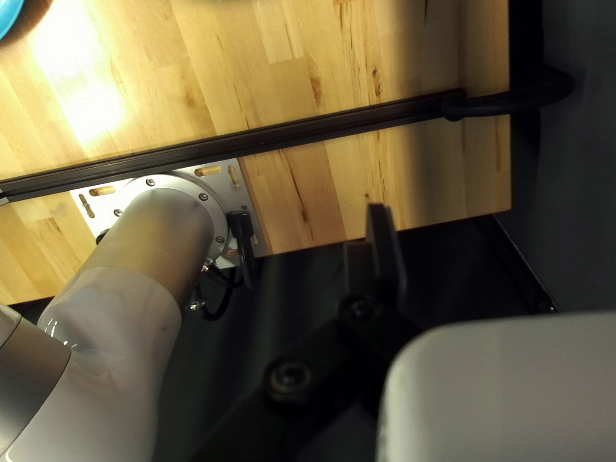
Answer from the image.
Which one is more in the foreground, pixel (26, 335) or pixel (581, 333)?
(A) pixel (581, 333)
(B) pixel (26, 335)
A
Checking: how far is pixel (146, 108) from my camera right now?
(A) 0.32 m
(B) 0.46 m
B
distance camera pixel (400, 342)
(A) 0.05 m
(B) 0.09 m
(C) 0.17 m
B
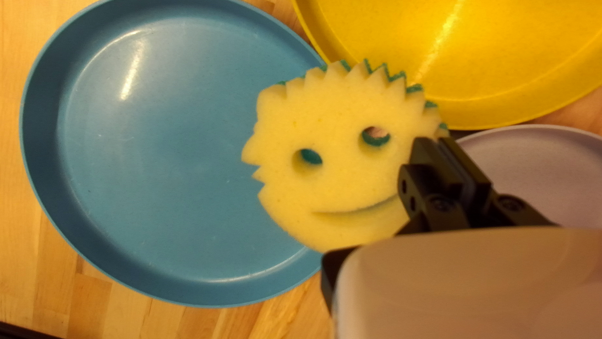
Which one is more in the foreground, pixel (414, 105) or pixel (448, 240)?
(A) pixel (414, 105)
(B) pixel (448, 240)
B
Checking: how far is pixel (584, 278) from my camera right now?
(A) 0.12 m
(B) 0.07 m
B
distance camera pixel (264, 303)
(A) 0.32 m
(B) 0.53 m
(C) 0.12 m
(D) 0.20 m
A
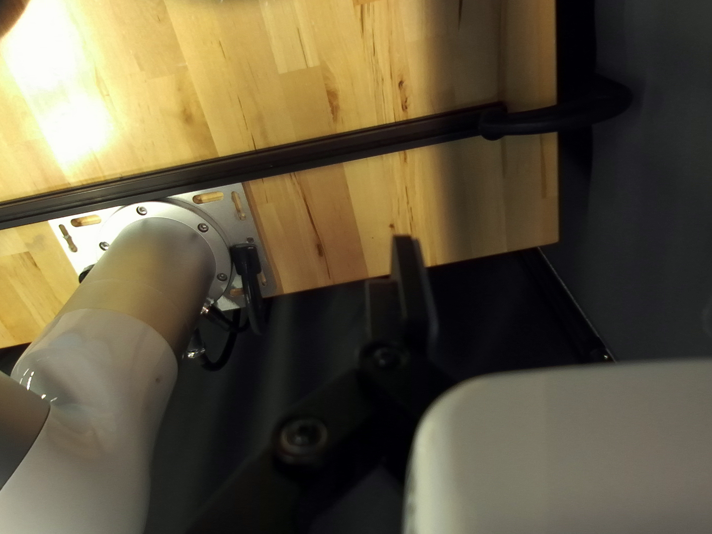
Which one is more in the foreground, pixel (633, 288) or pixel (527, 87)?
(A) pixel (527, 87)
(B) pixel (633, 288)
A
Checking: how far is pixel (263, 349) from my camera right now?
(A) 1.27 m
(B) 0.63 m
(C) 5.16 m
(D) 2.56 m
B
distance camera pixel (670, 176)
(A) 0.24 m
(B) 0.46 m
B
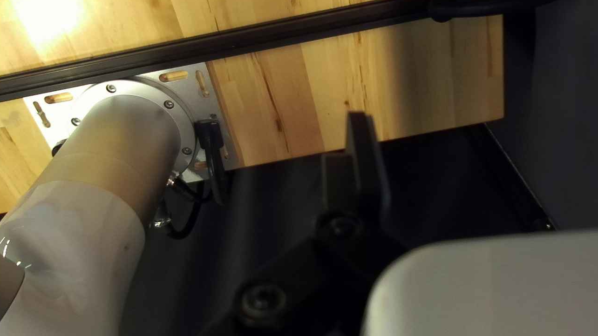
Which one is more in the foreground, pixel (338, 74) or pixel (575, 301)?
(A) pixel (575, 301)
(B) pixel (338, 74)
A
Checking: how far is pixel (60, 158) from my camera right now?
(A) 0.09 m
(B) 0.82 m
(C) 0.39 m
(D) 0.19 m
C
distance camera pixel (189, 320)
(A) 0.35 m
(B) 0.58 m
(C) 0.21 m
B
